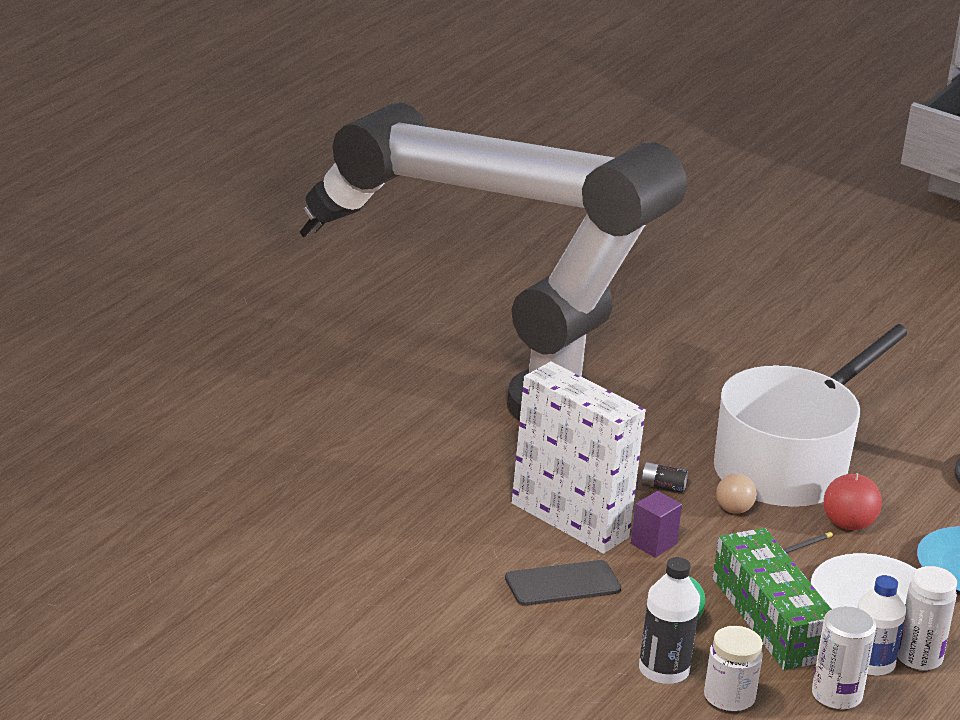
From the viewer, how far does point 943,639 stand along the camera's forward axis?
3.538 meters

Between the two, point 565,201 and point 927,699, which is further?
point 565,201

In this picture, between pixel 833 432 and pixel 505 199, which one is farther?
pixel 505 199

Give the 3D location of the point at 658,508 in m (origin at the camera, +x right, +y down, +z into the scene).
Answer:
(0.245, 0.204, 3.716)

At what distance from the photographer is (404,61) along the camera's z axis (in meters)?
5.045

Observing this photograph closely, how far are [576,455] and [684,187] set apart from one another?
0.413 meters

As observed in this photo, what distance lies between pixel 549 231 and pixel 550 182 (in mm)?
692

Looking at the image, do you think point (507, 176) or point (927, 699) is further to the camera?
point (507, 176)

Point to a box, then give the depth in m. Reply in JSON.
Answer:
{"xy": [577, 456], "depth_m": 3.699}

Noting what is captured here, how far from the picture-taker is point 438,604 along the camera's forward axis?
3.606 m

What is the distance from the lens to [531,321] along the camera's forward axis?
3.928 meters

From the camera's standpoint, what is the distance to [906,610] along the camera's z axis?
3.535 metres

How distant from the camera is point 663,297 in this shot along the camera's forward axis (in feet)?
14.301

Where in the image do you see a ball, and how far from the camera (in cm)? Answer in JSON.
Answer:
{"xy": [736, 493], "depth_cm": 380.8}

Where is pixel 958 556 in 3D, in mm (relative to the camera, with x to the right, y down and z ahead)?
(669, 275, 3787)

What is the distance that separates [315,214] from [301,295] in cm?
18.4

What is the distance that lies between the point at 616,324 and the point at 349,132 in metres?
0.556

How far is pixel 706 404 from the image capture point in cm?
408.9

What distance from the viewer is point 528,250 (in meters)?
4.459
